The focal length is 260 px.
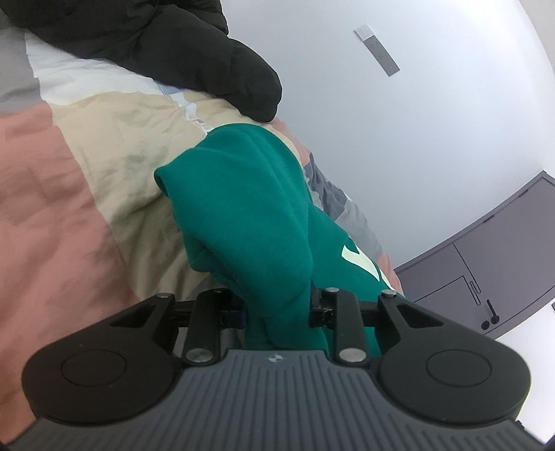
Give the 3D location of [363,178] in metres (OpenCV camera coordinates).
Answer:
(0.608, -0.287, 1.763)

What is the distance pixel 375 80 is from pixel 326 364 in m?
1.775

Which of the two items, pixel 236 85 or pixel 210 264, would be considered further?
pixel 236 85

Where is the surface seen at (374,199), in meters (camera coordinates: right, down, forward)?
(0.712, -0.144, 1.825)

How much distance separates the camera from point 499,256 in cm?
133.8

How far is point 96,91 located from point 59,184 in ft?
0.466

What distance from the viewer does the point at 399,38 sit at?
1.251m

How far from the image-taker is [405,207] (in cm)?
181.1

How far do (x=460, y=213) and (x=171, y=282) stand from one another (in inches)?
86.99

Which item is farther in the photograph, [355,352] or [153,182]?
[153,182]

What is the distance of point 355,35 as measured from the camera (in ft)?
4.267

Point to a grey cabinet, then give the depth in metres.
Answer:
[485,271], 1.360 metres

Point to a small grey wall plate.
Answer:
(378, 52)

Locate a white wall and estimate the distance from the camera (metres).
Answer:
[399, 138], 1.583 metres

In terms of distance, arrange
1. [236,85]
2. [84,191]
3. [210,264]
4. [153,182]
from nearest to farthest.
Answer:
[210,264] → [84,191] → [153,182] → [236,85]

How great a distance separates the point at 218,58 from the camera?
15.05 inches

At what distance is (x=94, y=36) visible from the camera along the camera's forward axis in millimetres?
197

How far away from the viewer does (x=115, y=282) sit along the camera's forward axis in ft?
0.477

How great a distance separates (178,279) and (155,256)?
0.026 meters

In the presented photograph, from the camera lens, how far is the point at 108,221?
0.522ft

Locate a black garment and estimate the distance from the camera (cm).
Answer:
(194, 56), 34.4 cm
